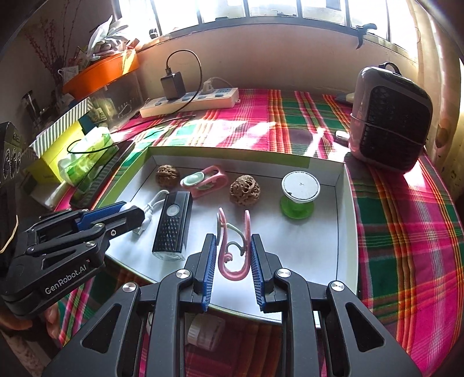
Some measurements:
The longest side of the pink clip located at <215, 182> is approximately 4.3 centimeters.
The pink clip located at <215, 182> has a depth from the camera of 18.4 centimeters.
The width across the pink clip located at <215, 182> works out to 2.5 centimeters.
